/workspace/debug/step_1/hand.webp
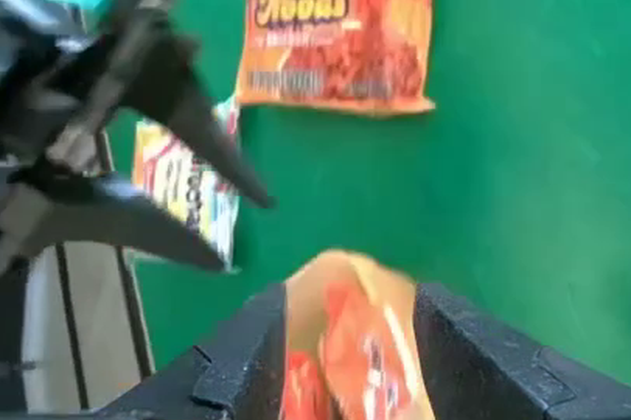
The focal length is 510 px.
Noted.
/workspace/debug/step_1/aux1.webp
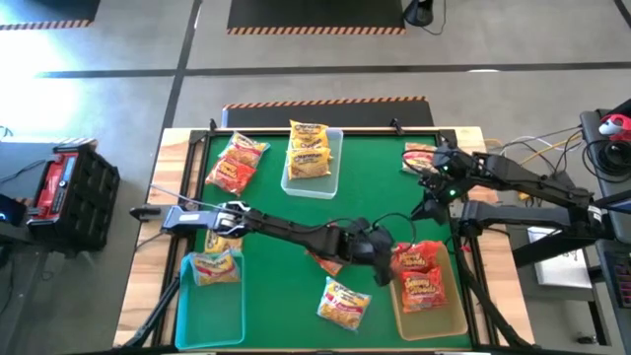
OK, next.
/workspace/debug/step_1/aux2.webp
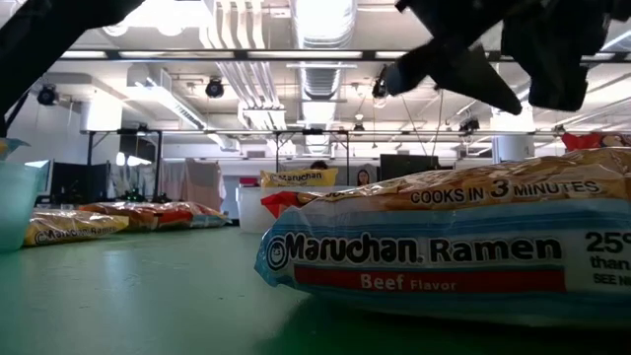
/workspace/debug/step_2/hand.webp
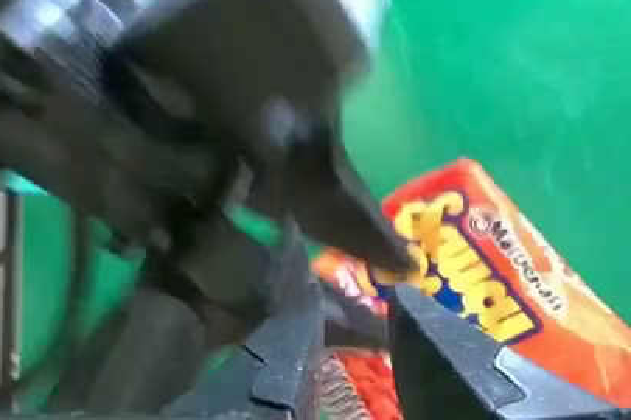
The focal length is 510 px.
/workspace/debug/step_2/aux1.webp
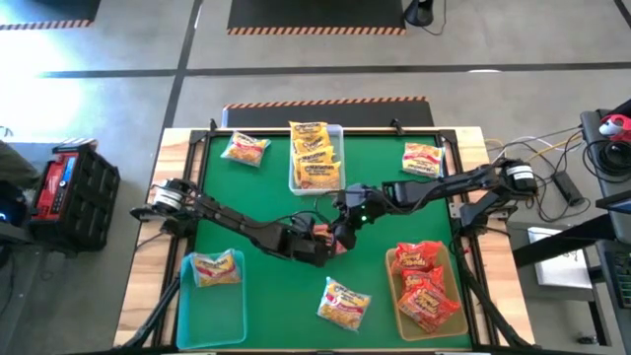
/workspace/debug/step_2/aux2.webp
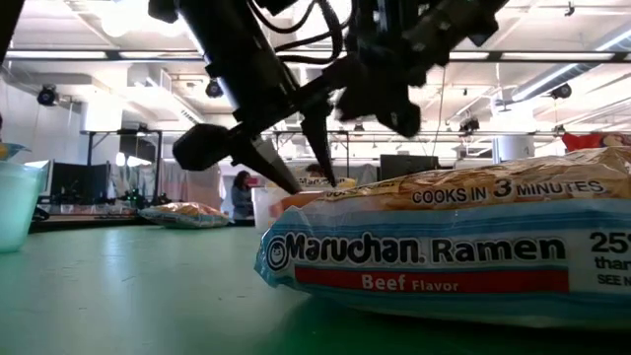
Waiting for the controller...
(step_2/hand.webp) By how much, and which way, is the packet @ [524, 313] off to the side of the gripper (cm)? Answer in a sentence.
My estimate is 6.2 centimeters to the right.
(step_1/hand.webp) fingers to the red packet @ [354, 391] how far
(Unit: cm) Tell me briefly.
Roughly 12.1 centimeters.
